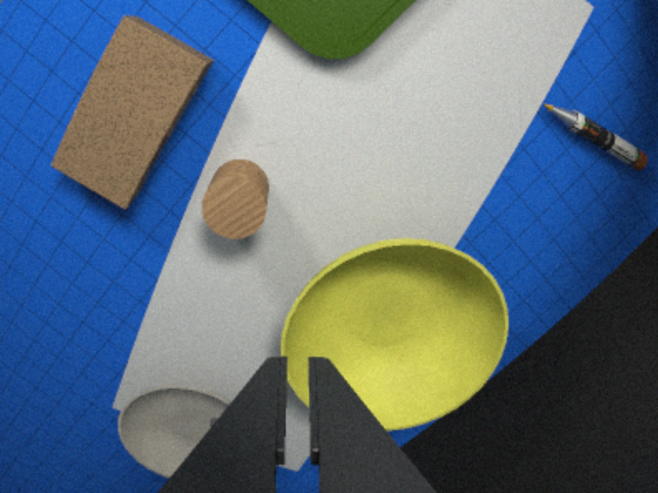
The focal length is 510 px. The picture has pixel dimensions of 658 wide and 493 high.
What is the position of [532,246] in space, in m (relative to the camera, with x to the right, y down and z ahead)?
(0.176, -0.001, 0.413)

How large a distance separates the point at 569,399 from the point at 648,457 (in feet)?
0.51

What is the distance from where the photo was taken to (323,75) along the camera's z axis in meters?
0.34

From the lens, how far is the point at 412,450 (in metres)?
0.77

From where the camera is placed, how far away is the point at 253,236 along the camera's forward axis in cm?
39.1

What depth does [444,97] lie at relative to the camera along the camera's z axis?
13.97 inches

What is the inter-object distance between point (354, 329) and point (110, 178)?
0.23 meters

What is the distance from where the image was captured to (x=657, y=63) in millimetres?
350

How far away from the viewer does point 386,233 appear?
0.40 meters

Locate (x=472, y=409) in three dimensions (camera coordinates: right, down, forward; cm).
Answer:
(22.5, 25.0, 73.5)

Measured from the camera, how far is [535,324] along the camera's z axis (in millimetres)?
448

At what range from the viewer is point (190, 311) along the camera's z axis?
415 millimetres
